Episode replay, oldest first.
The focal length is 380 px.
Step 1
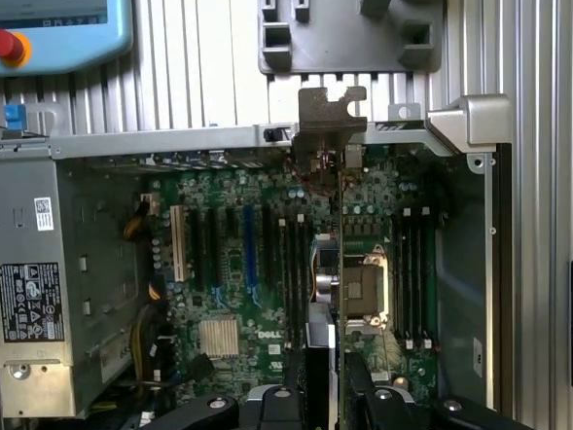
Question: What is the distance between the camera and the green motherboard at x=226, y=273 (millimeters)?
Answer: 442 mm

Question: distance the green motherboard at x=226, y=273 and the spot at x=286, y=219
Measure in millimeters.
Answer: 94 mm

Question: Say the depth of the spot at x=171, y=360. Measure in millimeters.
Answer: 448 mm

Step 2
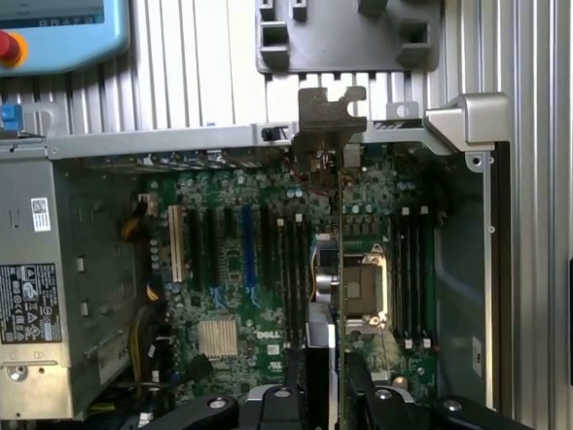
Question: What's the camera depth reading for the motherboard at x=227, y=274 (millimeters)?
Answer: 440 mm

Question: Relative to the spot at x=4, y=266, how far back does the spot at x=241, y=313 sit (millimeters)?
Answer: 142 mm

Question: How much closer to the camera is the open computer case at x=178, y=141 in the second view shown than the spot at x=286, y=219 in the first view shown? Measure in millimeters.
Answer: 147 mm

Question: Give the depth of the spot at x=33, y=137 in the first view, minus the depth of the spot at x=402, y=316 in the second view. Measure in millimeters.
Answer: -121 mm

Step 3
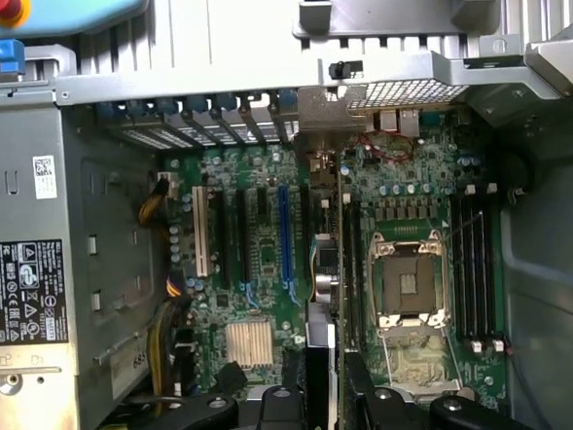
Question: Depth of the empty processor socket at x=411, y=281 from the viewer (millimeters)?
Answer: 367 mm

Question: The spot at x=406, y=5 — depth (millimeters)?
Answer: 380 mm

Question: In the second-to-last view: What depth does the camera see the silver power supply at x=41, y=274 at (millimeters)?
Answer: 300 mm

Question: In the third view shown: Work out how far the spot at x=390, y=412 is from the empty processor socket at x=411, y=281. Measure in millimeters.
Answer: 288 mm

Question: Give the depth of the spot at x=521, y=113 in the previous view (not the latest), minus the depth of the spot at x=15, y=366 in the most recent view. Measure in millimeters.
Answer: 195 mm

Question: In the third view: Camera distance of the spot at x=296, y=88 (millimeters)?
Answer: 224 mm

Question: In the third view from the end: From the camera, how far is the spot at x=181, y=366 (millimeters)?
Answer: 452 mm

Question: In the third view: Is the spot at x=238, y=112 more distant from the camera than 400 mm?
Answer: no

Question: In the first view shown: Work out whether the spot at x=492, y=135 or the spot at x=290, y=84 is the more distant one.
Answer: the spot at x=290, y=84

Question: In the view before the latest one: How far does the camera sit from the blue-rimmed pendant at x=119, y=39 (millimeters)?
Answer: 414 mm

